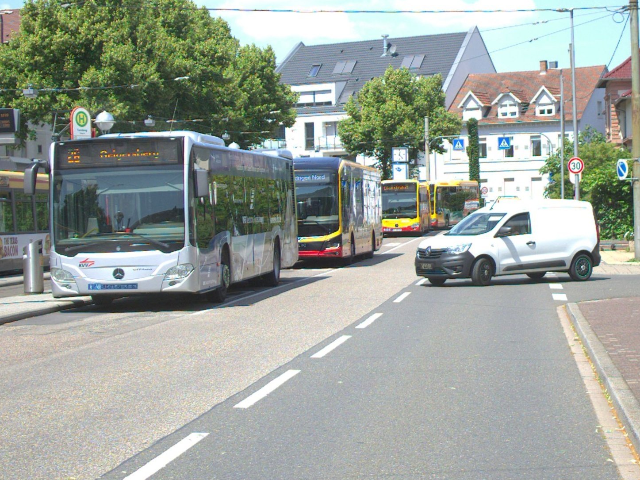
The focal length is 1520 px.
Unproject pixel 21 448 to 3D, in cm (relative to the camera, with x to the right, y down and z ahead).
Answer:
(-194, 135, 992)

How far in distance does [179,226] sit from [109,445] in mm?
15326

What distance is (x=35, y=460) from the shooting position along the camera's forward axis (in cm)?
959

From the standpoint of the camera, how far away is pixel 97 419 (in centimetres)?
1140

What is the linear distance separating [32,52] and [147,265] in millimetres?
48954

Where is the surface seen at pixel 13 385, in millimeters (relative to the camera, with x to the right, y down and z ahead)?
(-2779, 1307, 13780)

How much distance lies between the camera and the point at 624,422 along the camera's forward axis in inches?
449

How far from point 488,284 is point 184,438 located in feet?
70.8

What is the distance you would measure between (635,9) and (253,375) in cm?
3101

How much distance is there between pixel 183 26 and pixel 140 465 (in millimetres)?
63557

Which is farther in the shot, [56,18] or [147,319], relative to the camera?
[56,18]

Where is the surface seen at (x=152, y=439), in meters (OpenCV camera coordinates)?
(-1.14, 1.34, 10.32)

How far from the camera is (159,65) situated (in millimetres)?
69995

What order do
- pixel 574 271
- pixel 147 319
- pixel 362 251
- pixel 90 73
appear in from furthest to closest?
pixel 90 73
pixel 362 251
pixel 574 271
pixel 147 319

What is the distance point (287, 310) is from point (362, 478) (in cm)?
1570

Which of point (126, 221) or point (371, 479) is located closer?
point (371, 479)

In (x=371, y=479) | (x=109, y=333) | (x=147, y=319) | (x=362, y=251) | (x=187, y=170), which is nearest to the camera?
(x=371, y=479)

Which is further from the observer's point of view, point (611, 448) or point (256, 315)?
point (256, 315)

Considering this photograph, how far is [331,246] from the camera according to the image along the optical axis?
146ft

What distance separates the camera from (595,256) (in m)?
33.2

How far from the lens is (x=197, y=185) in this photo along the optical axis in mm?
25129

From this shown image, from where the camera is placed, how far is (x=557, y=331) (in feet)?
65.6

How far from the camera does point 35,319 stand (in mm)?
23458
